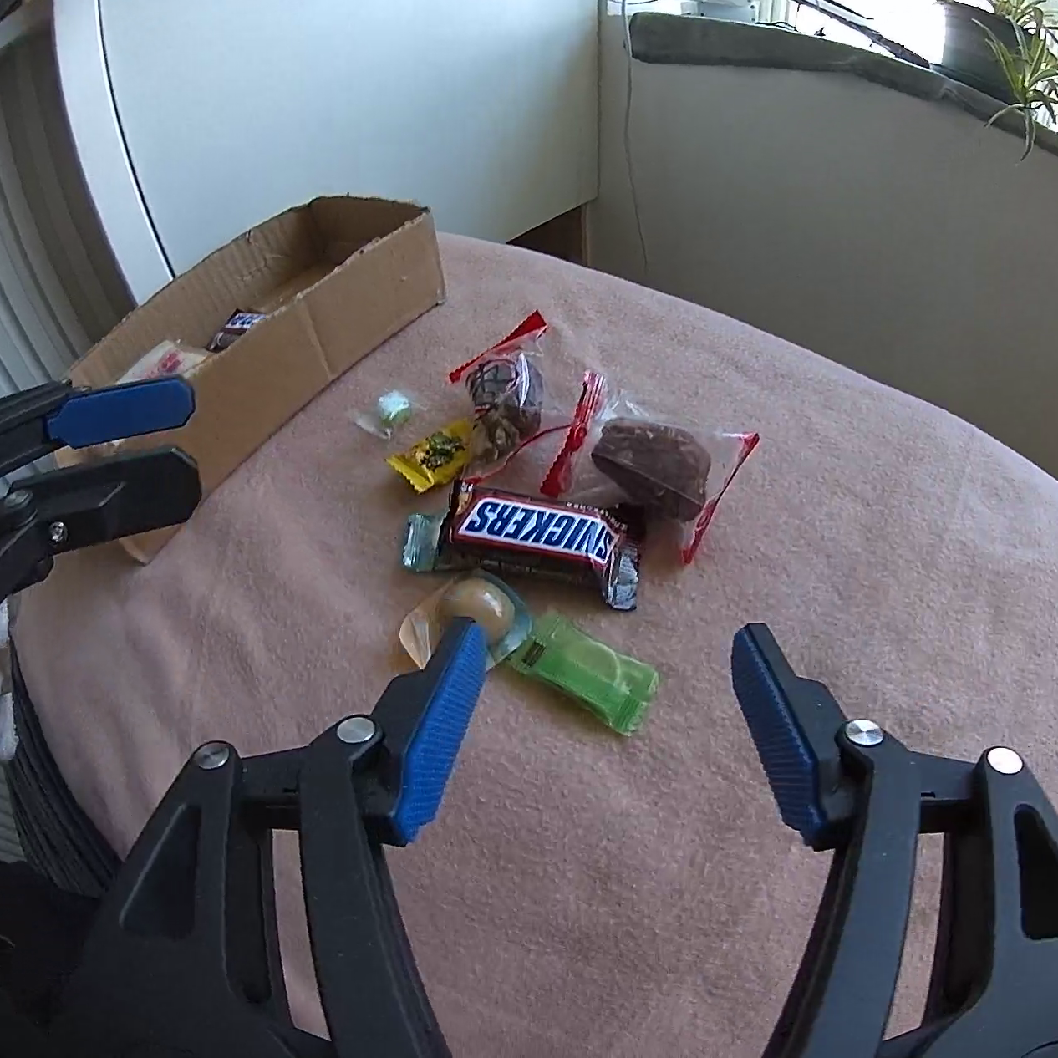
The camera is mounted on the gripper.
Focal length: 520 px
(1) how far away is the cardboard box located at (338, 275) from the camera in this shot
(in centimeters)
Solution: 22.1 centimeters
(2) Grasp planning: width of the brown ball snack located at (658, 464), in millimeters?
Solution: 32 millimeters
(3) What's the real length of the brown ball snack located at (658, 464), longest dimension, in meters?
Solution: 0.045 meters
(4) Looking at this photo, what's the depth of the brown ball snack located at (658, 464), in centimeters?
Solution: 18.5 centimeters
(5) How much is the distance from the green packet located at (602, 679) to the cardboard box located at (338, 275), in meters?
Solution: 0.228 meters
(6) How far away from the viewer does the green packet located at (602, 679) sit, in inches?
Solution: 6.4 inches
